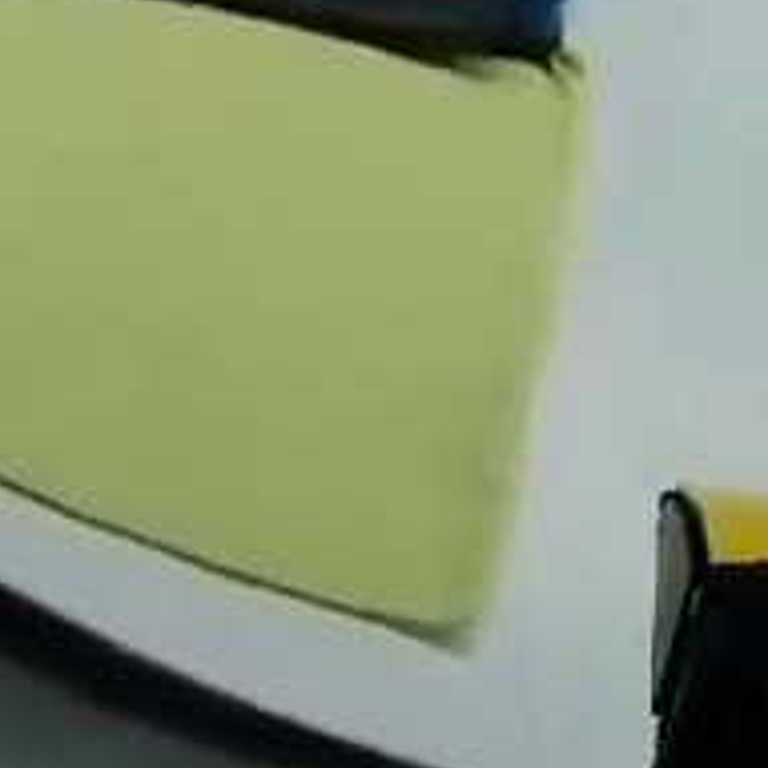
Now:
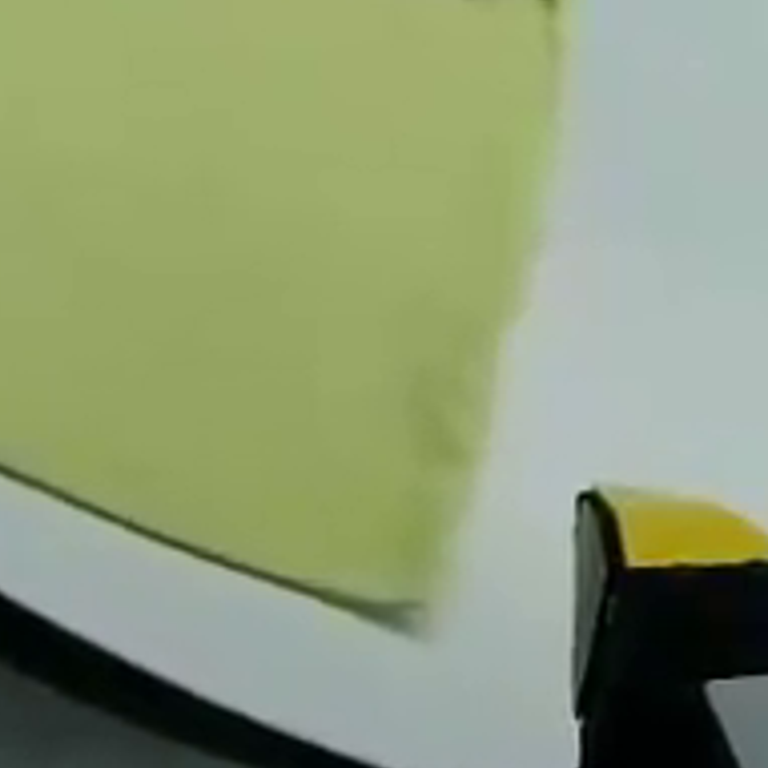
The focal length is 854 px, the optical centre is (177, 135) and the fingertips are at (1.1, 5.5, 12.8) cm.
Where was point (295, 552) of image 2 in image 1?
[344, 580]
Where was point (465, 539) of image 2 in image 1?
[504, 567]
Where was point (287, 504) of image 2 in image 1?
[340, 540]
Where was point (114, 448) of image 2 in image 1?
[175, 492]
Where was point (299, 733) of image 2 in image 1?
[356, 741]
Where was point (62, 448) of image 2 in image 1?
[125, 492]
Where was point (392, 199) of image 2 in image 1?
[427, 270]
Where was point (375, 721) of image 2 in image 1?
[427, 729]
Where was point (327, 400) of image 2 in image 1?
[375, 448]
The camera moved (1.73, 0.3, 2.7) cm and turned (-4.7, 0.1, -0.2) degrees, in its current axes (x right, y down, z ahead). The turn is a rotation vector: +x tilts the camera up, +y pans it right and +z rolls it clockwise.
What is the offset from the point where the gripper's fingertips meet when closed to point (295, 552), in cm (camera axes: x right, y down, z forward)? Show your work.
In image 1: (344, 580)
Lens distortion: too large to triangulate
Depth: about 18.6 cm
Right of the camera: about 2.8 cm
Down from the camera: about 10.0 cm
From the fingertips = (right, down, depth) - fingertips = (2.8, 10.0, 18.6) - (1.1, 5.5, 12.8) = (1.7, 4.5, 5.8) cm
Is that point where the fingertips would close? no
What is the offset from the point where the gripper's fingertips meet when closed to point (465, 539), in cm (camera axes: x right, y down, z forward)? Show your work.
In image 1: (504, 567)
Lens distortion: too large to triangulate
Depth: about 18.3 cm
Right of the camera: about 7.0 cm
Down from the camera: about 9.9 cm
From the fingertips = (right, down, depth) - fingertips = (7.0, 9.9, 18.3) - (1.1, 5.5, 12.8) = (5.9, 4.4, 5.5) cm
Is that point where the fingertips would close? no
